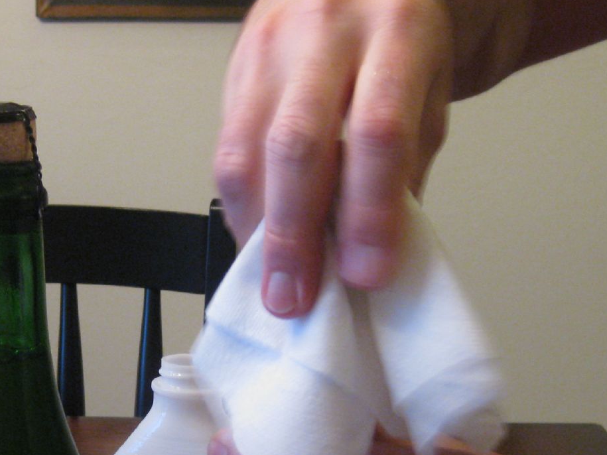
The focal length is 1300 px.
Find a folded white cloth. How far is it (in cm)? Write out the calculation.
Position in the image: (348, 371)
Endpoints: (221, 397), (489, 343)
Size in the image = sqrt((489 - 221)**2 + (397 - 343)**2) = 273 px
Physical size ~ 11.4 cm
Distance = focal length * physical size / size in the image = 1300 * 11.4 / 273 = 54.3 cm
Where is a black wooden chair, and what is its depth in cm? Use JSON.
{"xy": [65, 264], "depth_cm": 134.7}
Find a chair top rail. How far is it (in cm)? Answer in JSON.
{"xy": [64, 249], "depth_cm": 134.9}
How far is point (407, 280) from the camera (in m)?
0.552
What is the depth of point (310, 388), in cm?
53.7
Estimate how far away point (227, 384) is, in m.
0.571
